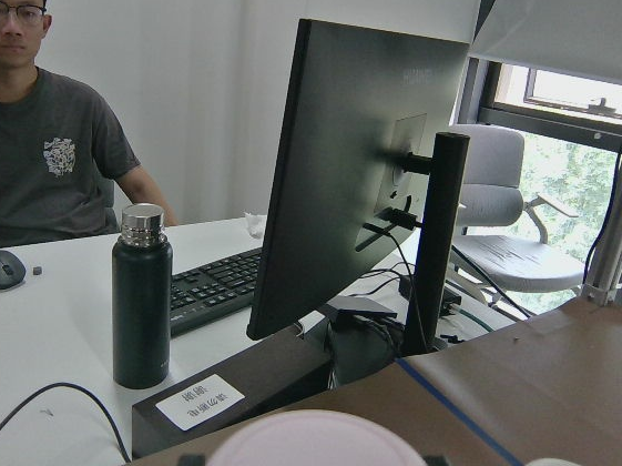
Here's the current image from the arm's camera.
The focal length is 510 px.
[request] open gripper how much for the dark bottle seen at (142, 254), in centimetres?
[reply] Around 6.5 centimetres across.
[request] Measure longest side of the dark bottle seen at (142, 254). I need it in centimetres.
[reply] Somewhere around 23.1 centimetres.
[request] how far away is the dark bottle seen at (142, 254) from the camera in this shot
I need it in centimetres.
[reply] 58.5 centimetres from the camera.
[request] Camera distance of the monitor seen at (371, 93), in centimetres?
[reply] That's 54.3 centimetres.
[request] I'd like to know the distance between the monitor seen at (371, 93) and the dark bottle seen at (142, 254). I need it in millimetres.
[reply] Best guess: 311 millimetres.
